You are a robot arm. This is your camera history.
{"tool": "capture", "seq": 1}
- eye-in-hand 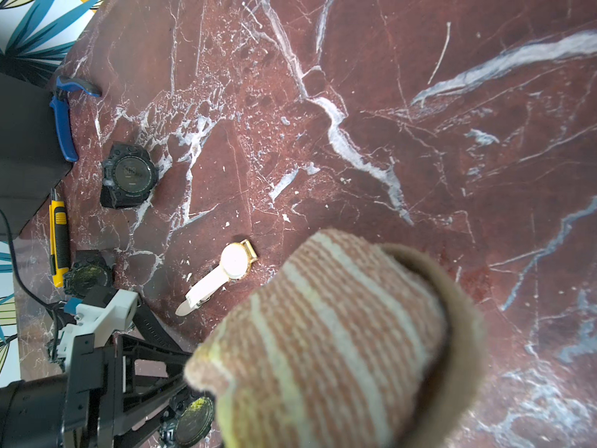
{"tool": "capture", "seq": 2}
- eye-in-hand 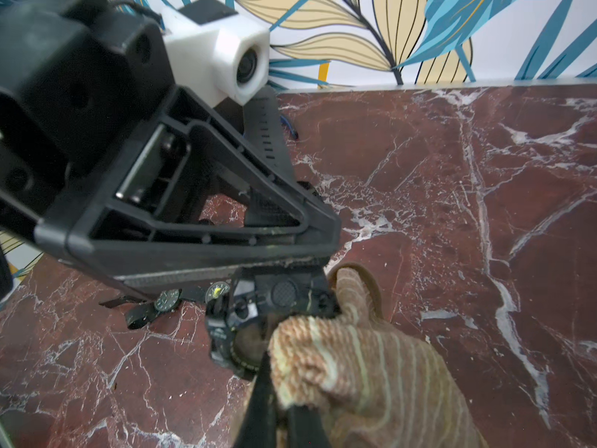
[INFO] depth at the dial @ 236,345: 8.9 centimeters
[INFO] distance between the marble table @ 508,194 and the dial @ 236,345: 36.1 centimeters
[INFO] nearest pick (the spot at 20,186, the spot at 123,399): the spot at 20,186
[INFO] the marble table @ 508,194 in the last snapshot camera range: 31.9 centimeters
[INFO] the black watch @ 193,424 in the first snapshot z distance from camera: 22.6 centimeters
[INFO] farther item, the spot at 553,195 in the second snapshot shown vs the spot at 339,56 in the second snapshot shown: the spot at 339,56 in the second snapshot shown
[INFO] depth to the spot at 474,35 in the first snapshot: 15.5 centimeters
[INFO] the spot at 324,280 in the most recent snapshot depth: 9.2 centimeters
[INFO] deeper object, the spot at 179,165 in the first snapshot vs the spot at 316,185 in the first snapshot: the spot at 179,165 in the first snapshot
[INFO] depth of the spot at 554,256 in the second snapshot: 27.7 centimeters
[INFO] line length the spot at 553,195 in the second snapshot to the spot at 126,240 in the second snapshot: 41.0 centimeters
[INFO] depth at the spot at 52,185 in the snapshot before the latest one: 40.5 centimeters
